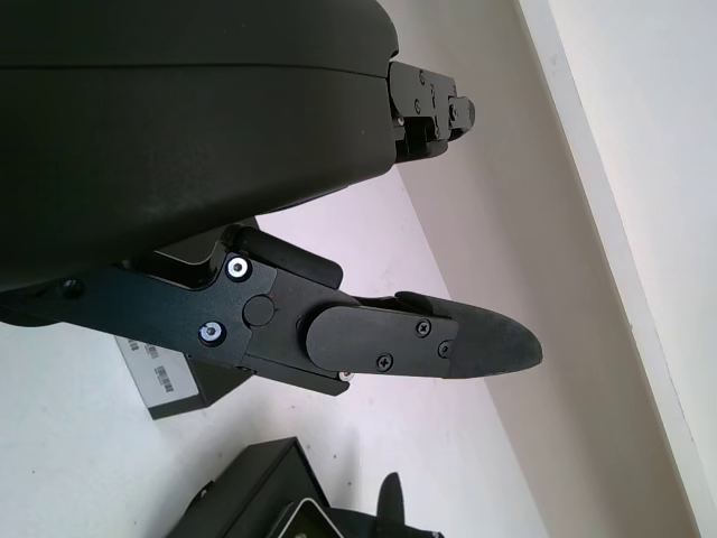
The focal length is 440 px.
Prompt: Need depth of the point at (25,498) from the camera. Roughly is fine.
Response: It's about 15 centimeters away.

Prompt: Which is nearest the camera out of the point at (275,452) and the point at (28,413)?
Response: I'd say the point at (28,413).

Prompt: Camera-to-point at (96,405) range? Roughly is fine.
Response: Looks like 17 centimeters.

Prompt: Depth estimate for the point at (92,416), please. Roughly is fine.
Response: Maybe 17 centimeters.

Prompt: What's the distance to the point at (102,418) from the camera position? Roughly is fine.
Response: It's roughly 17 centimeters from the lens.

